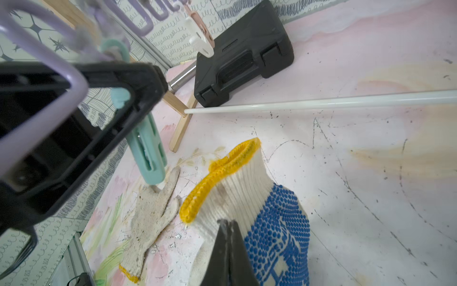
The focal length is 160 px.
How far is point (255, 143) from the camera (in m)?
0.11
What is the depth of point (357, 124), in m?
0.22
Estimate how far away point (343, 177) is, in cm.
20.6
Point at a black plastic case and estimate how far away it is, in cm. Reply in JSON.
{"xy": [253, 50], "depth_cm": 32.7}
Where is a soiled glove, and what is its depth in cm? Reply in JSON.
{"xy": [151, 219], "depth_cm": 36.0}
